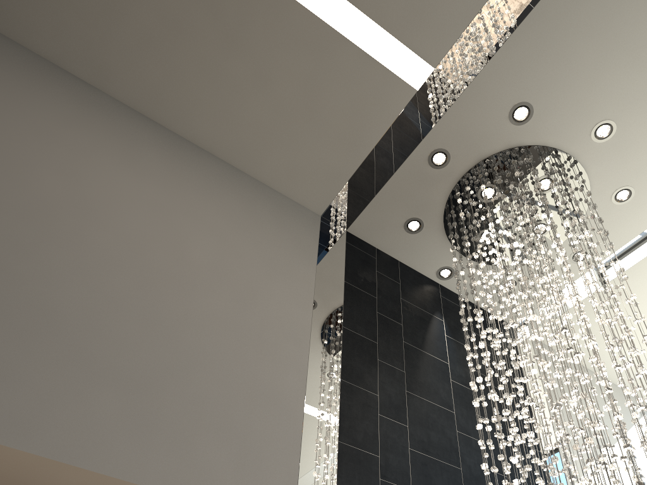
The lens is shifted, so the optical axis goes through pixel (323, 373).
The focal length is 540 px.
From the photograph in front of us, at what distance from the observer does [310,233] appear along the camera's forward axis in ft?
16.4

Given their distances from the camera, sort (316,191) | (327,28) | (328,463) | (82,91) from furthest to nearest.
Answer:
(316,191), (82,91), (327,28), (328,463)

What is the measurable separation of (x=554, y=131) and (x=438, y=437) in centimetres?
269

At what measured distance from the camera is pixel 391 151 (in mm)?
4695

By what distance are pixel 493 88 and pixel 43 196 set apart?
11.1 ft

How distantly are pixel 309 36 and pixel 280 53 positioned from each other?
0.82ft

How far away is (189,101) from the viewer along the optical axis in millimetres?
4434

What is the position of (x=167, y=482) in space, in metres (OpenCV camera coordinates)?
(-0.86, 0.61, 3.02)

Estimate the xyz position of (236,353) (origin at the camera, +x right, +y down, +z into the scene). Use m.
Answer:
(-0.60, -0.14, 3.78)

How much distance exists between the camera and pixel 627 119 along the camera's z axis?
14.4ft

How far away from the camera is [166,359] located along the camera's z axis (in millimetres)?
3431

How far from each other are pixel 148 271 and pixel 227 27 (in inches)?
76.0

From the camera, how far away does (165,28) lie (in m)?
4.02

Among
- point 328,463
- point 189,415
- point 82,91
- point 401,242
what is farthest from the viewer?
point 401,242

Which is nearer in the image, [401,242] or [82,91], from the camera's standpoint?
[82,91]

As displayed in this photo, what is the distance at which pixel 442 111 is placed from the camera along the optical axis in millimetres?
4397

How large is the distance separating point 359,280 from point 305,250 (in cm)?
59

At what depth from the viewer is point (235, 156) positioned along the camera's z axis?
480 centimetres

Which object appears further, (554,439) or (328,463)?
(554,439)

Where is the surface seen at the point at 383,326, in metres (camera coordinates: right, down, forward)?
(0.54, -0.42, 4.89)

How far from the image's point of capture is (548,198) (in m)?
4.97

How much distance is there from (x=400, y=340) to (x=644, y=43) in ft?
9.27
